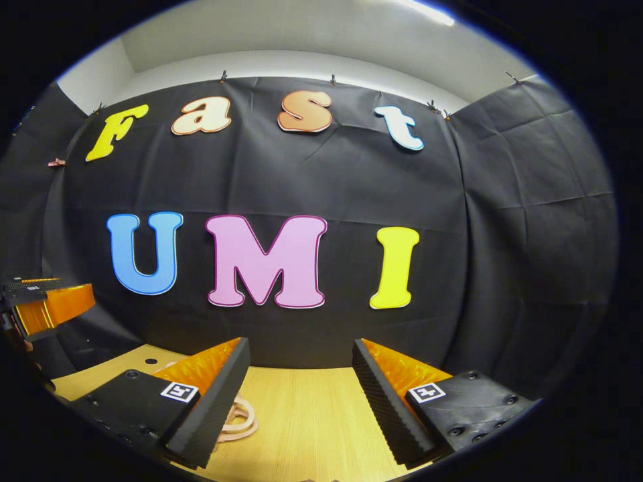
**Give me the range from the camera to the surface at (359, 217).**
The camera is 667 mm from the surface at (359, 217).

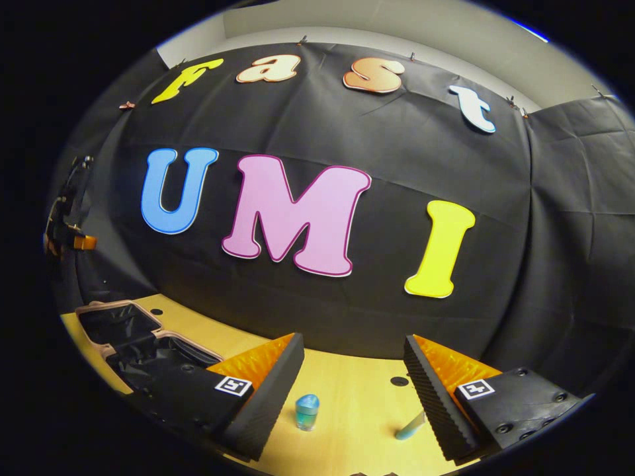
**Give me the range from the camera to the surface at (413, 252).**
The camera is 513 mm from the surface at (413, 252).

